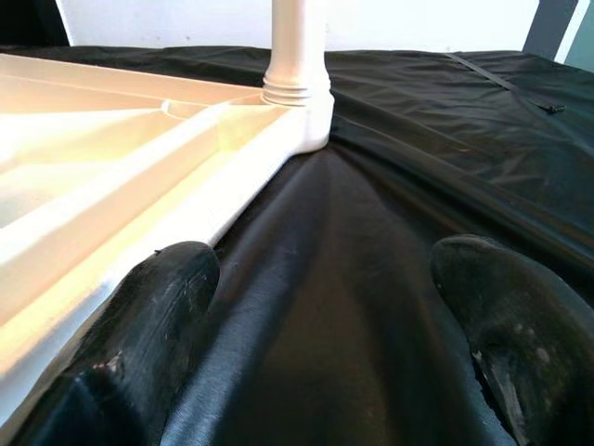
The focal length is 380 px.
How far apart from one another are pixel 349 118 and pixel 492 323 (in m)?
0.296

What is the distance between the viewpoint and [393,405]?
0.113m

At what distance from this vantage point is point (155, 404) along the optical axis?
6.3 cm

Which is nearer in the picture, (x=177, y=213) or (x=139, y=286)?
(x=139, y=286)

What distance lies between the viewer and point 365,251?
0.183 m

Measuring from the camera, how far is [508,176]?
0.837ft

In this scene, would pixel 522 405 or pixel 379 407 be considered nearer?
pixel 522 405

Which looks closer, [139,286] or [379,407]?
[139,286]

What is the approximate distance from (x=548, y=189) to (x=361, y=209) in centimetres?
13.0

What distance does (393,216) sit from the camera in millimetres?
215

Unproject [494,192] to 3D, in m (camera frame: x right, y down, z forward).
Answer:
(0.117, -0.015, 0.220)

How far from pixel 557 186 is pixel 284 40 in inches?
8.33

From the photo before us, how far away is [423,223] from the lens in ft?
0.680

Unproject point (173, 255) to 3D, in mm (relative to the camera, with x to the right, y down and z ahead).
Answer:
(-27, 8, 82)

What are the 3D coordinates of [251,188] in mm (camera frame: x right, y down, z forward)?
(-24, -16, 199)

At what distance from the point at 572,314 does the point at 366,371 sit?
7.5cm

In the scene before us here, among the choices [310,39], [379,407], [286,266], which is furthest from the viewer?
[310,39]

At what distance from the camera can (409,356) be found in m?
0.128

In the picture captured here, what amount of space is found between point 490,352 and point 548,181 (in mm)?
227

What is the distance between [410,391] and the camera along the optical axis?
0.382ft

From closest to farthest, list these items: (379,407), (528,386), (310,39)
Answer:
(528,386) < (379,407) < (310,39)

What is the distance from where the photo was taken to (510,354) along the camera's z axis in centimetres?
6.8

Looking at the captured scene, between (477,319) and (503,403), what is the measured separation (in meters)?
0.017
